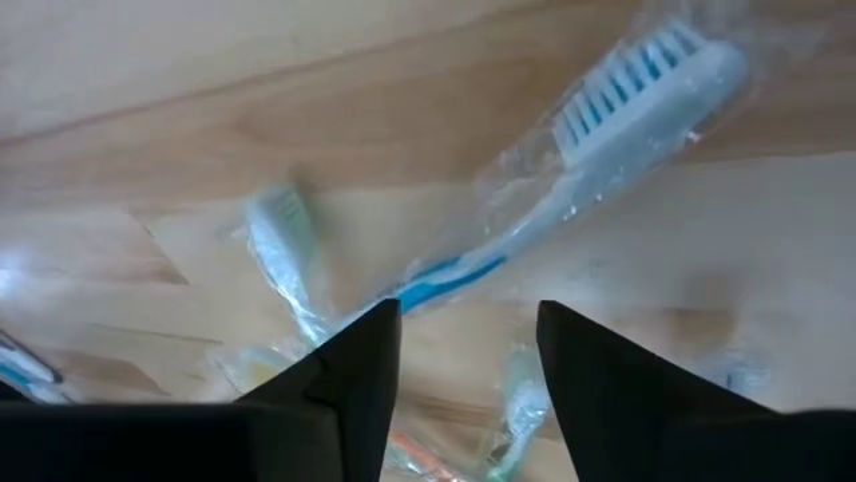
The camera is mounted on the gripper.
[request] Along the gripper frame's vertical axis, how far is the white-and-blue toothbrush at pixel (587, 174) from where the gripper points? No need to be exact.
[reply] 4 cm up
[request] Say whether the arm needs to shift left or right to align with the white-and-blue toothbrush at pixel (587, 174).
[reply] right
